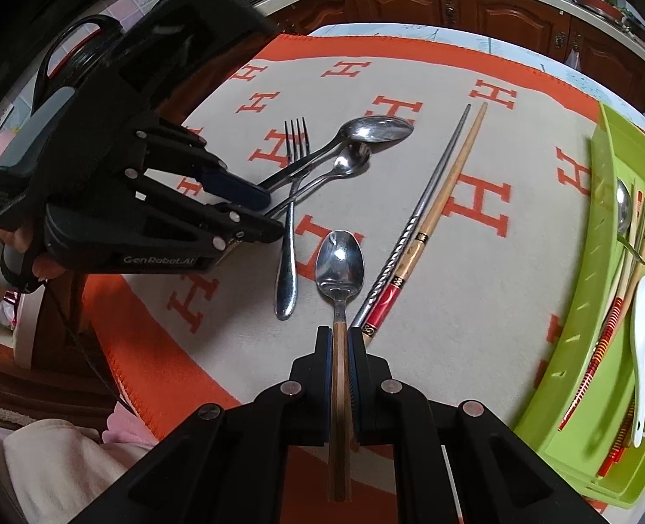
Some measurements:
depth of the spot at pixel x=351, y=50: 11.6 inches
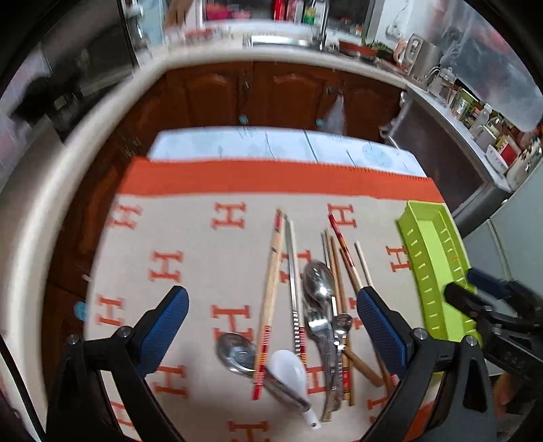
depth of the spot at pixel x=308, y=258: 11.0 inches
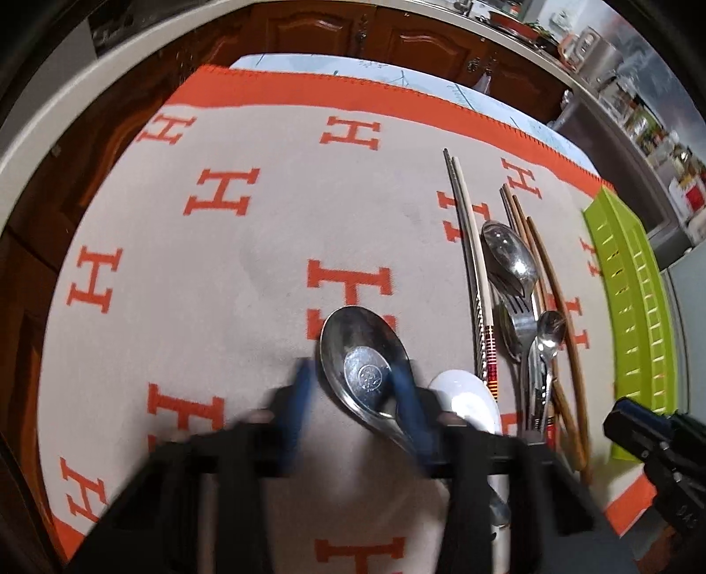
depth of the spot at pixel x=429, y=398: 3.7 inches
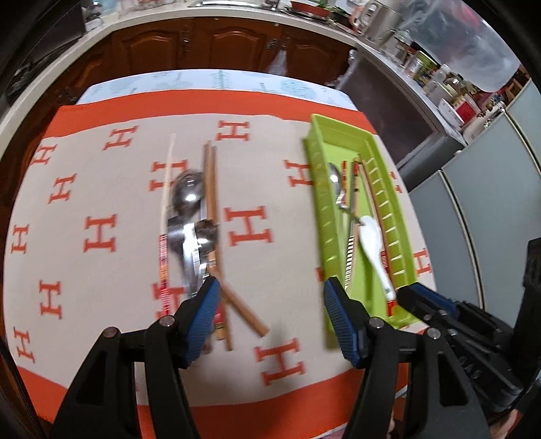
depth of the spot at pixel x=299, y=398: 6.5 inches
